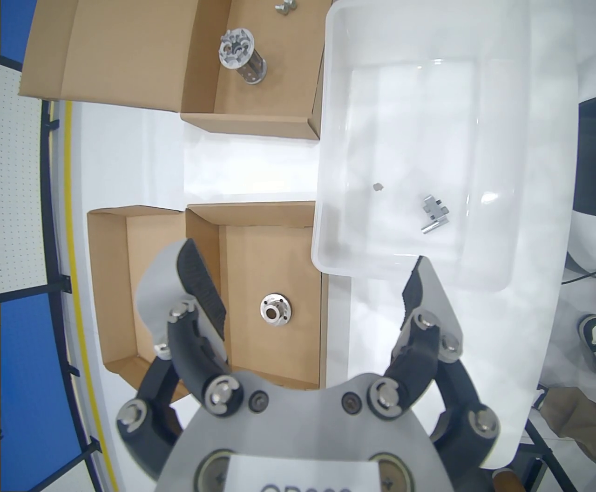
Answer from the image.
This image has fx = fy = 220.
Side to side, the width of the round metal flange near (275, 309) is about 54 mm.
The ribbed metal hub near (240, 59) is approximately 49 mm in width.
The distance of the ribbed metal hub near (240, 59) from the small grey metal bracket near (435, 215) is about 338 mm.
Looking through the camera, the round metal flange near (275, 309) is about 357 mm away.
